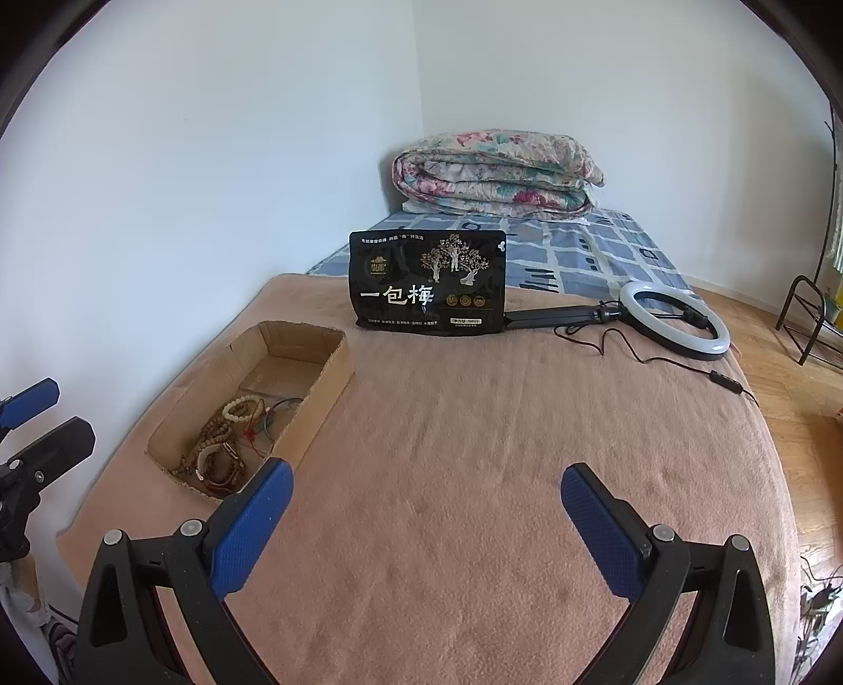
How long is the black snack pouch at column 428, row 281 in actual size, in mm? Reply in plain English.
The true length of the black snack pouch at column 428, row 281, not its pixel size, is 234 mm.
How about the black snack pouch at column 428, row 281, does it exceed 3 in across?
yes
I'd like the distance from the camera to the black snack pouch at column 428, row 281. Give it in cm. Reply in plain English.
The black snack pouch at column 428, row 281 has a depth from the camera of 47.0 cm.
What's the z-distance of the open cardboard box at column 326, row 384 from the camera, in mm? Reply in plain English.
The distance from the camera to the open cardboard box at column 326, row 384 is 355 mm.
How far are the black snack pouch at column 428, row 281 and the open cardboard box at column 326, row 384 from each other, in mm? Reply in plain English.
The Euclidean distance from the black snack pouch at column 428, row 281 to the open cardboard box at column 326, row 384 measures 219 mm.
